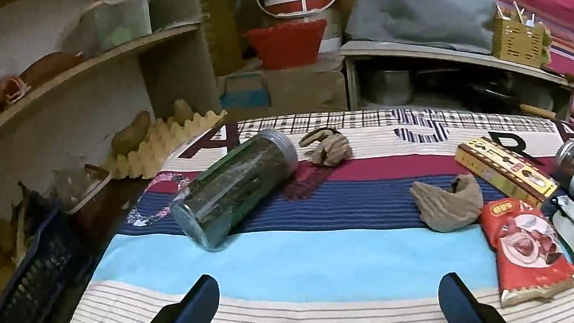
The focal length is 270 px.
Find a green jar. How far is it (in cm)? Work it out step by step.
Location: (236, 195)
Edges: (214, 163), (258, 206)
Span in pixels = sqrt((258 - 214)^2 + (206 - 163)^2) = 62 px
Real span ≈ 5.6 cm
Depth = focal length * real span / span in pixels = 270 * 5.6 / 62 = 24.4 cm
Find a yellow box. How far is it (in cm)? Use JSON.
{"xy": [506, 171], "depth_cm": 23.3}
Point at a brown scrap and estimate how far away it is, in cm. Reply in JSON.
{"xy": [329, 148], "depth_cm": 28.1}
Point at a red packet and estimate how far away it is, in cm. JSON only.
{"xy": [526, 249], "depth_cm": 16.6}
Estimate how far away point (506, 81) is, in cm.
71.9
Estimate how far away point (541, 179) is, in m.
0.220
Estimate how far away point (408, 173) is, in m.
0.277
